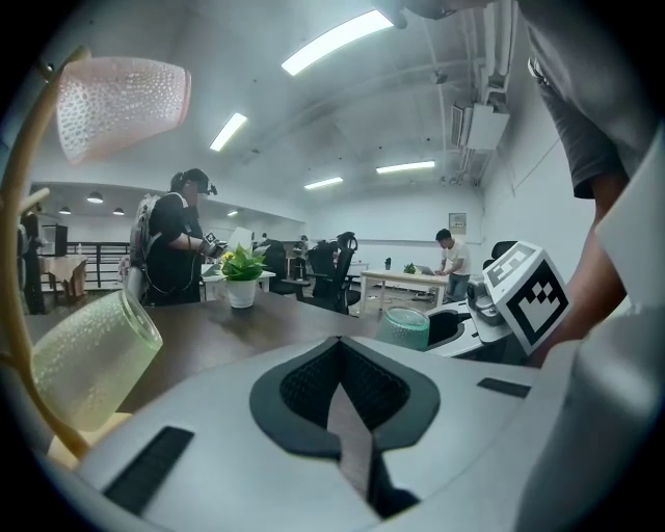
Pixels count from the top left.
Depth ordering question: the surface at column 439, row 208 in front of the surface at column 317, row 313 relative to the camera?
No
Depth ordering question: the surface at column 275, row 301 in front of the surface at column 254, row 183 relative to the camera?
Yes
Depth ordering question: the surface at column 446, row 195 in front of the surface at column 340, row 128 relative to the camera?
No
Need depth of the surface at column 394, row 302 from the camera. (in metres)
3.32m
